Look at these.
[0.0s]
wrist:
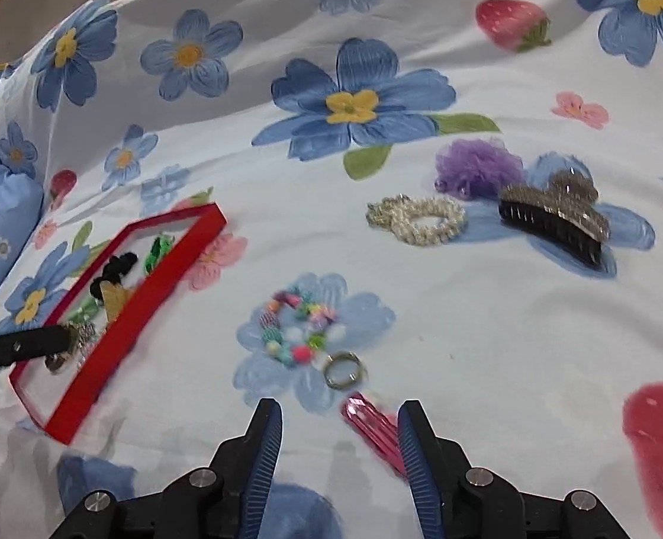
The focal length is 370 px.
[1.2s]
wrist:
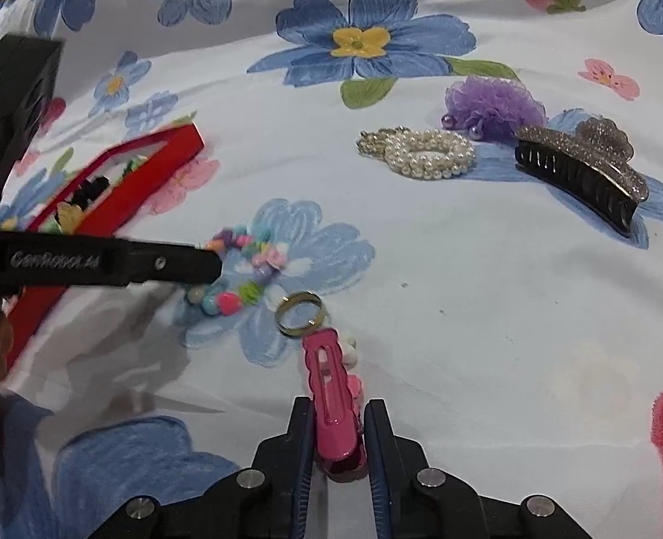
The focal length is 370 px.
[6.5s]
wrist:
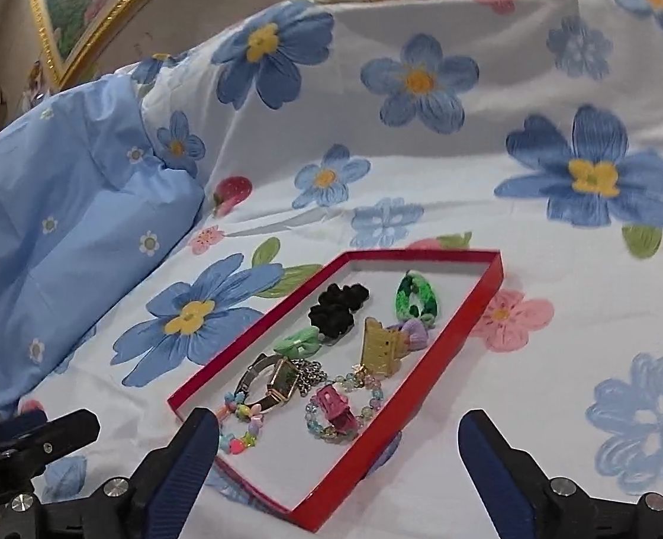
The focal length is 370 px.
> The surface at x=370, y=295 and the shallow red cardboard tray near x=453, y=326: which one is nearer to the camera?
the shallow red cardboard tray near x=453, y=326
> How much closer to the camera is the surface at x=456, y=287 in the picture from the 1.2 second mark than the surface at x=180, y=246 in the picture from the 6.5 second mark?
22.6 inches
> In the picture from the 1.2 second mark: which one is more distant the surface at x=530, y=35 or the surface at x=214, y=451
the surface at x=530, y=35
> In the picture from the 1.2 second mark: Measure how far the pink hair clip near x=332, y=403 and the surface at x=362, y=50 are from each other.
17.2 inches
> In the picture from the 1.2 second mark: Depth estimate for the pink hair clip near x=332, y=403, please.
4.7 inches
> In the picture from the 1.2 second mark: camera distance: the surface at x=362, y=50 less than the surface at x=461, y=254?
nope
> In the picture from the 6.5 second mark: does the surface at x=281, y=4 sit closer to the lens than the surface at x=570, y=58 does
nope
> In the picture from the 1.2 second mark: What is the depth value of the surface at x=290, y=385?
5.6 inches
